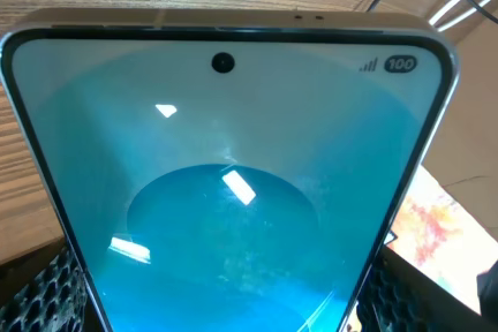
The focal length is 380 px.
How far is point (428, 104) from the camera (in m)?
0.060
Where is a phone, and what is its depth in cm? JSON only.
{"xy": [229, 126], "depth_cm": 6.4}
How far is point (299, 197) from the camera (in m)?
0.072
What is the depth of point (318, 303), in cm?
9.1
